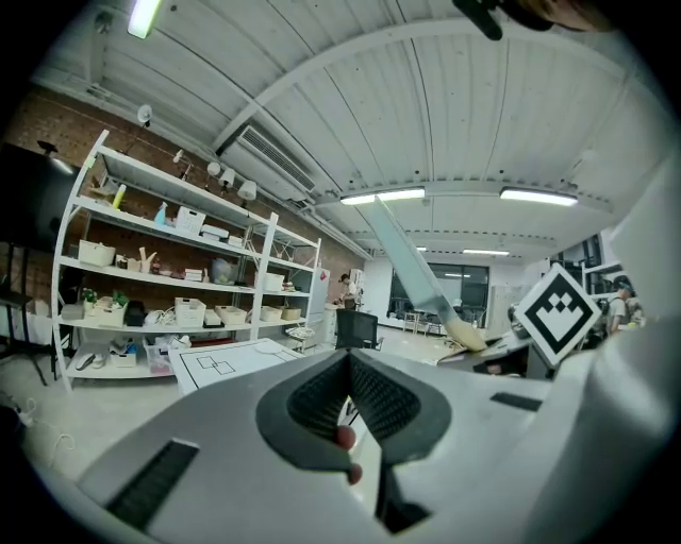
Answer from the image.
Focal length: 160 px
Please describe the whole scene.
A wide-angle view looks past a grey gripper with dark jaws into a bright room with a white ceiling and strip lights. On the left, a white shelving unit full of bins and assorted items stands by a brick wall. A dark office chair and a few people are visible further back, and a black and white patterned marker is on the right.

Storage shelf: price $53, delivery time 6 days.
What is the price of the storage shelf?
$53

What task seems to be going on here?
Handling something with a gripper

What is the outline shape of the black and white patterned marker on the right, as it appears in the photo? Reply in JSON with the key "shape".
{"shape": "diamond"}

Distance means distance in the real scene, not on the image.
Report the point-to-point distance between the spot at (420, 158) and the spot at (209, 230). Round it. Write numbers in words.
two hundred fifty-four centimetres

